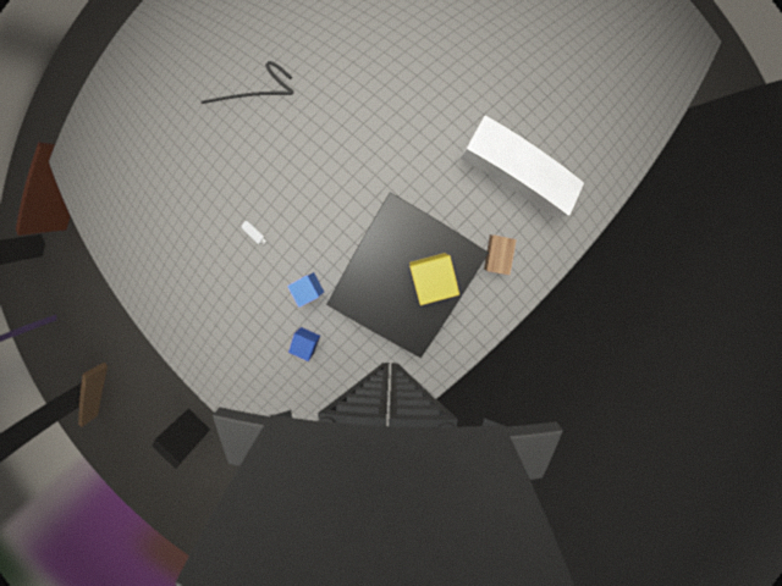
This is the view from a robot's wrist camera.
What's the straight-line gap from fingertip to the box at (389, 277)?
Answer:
Roughly 22.0 centimeters.
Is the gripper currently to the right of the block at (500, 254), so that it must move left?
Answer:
No.
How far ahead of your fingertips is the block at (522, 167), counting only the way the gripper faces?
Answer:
Roughly 20.1 centimeters.
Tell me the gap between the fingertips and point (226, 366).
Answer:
Roughly 40.0 centimeters.
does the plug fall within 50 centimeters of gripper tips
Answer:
Yes.
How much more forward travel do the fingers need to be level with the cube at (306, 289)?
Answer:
Roughly 22.1 centimeters.
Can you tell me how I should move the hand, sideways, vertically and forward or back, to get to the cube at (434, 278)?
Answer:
4.2 centimeters to the right, 1.2 centimeters up, 17.6 centimeters forward.
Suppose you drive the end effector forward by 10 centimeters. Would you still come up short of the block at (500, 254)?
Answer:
Yes.
